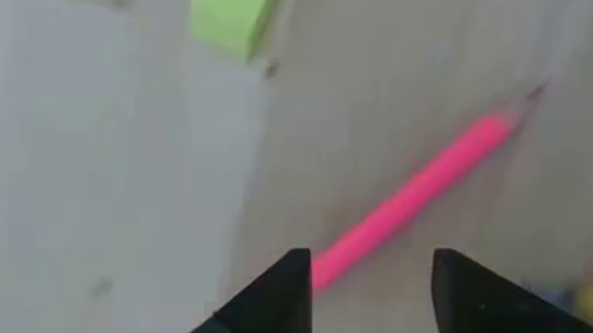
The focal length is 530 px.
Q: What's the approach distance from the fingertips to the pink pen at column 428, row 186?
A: 3.4 centimetres
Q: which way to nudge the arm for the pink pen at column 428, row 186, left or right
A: Right
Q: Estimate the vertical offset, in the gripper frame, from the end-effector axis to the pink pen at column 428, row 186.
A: 0.7 centimetres up
